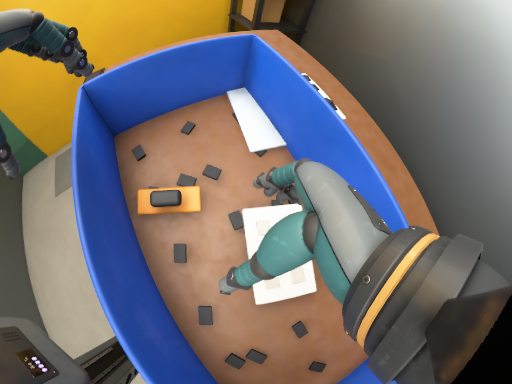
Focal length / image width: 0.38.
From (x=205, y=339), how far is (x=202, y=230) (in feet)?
0.693

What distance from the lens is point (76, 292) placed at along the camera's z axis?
77.6cm

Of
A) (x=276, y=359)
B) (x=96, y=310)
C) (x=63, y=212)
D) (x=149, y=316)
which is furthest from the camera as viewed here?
(x=63, y=212)

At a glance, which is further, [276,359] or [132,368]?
[132,368]

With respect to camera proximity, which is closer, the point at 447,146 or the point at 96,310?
the point at 447,146

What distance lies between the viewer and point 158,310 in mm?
246

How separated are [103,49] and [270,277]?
151.7 centimetres

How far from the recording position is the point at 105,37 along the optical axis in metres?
0.669

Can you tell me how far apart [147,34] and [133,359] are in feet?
5.001

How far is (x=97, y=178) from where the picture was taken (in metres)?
0.238

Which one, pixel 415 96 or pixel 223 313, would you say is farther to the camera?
pixel 415 96

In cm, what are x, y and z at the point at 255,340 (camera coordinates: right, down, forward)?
(-0.1, 27.7, 29.0)

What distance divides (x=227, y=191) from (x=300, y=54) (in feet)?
2.138

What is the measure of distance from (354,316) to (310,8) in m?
1.473

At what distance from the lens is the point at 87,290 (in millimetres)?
807

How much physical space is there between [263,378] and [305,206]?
0.389m

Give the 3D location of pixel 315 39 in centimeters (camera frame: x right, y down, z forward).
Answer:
(39.9, -102.3, 98.3)

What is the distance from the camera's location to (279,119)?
41.9cm

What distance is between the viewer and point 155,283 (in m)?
0.299

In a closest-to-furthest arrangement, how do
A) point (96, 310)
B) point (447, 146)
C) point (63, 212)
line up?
point (447, 146)
point (96, 310)
point (63, 212)

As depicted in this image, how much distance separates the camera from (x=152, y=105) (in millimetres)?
385

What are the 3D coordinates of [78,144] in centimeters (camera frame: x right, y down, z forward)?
(-26.0, -6.9, 19.5)

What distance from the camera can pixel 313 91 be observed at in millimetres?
289
